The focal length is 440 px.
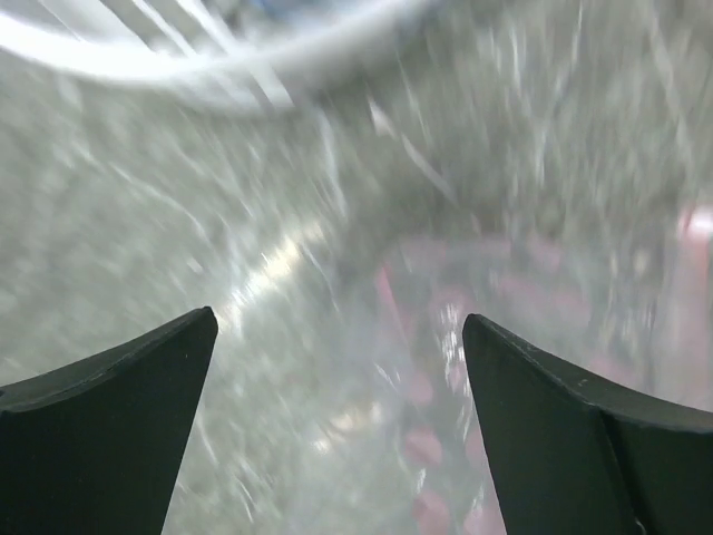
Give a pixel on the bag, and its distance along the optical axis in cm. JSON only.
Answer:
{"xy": [429, 385], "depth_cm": 34.2}

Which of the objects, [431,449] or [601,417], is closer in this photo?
[601,417]

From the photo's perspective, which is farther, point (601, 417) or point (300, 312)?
point (300, 312)

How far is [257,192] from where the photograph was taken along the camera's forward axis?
0.327m

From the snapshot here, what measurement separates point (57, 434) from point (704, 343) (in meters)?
0.423

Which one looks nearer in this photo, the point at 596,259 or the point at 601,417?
the point at 601,417

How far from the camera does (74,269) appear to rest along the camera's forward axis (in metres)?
0.331

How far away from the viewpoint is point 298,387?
0.341 meters

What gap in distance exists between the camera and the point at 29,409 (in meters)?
0.067

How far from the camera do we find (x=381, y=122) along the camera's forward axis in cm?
32.3

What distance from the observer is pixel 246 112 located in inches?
12.65

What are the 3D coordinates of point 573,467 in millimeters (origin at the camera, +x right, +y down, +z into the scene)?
(38, 35, 76)

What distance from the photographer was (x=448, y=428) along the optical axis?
345 millimetres

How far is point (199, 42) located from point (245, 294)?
186 mm

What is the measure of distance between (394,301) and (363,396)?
7.9 cm

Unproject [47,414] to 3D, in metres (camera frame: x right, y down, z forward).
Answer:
(-0.050, 0.023, 0.070)

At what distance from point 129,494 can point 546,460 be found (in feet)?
0.295

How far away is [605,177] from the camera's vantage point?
328 millimetres
